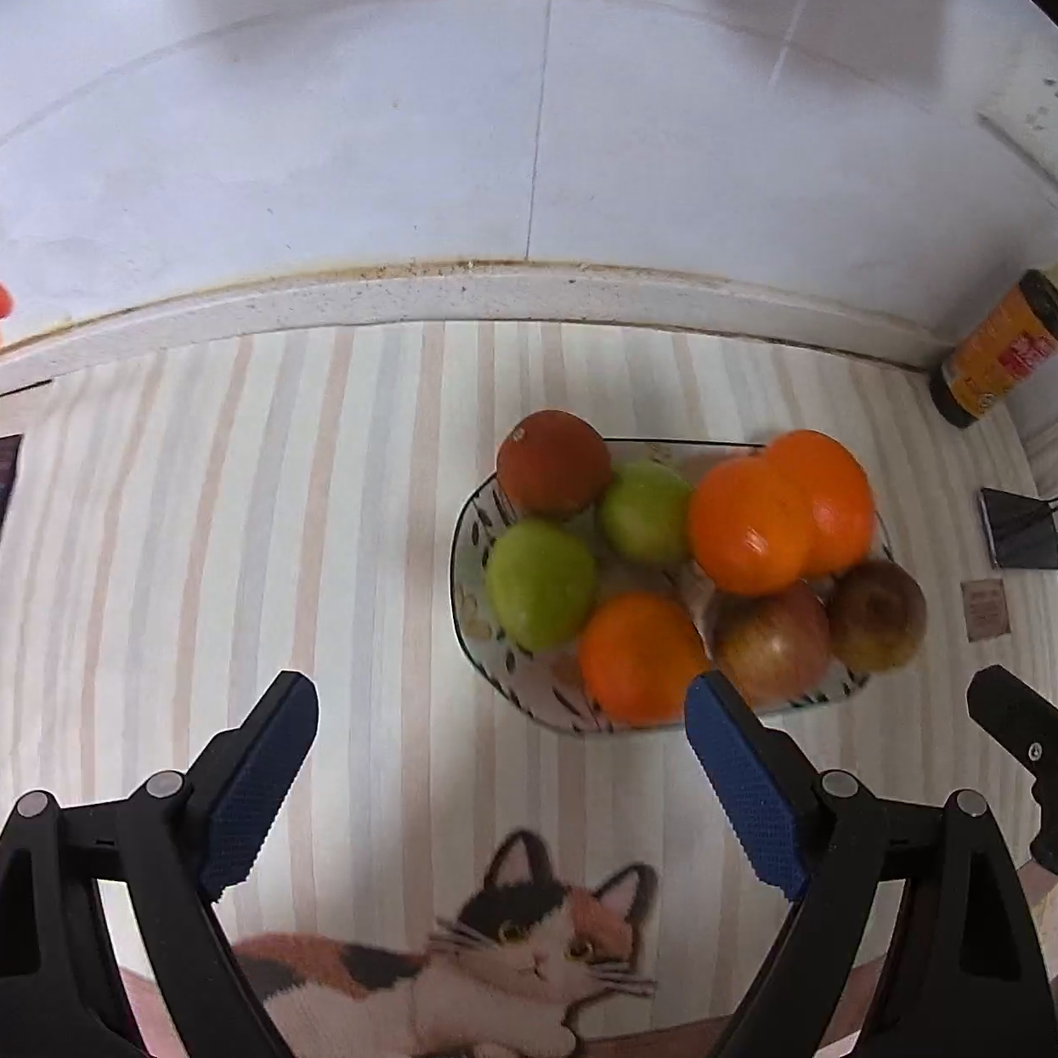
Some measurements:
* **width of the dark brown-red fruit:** 5.2 cm
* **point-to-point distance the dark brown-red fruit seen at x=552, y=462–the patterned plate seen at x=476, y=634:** 9.1 cm
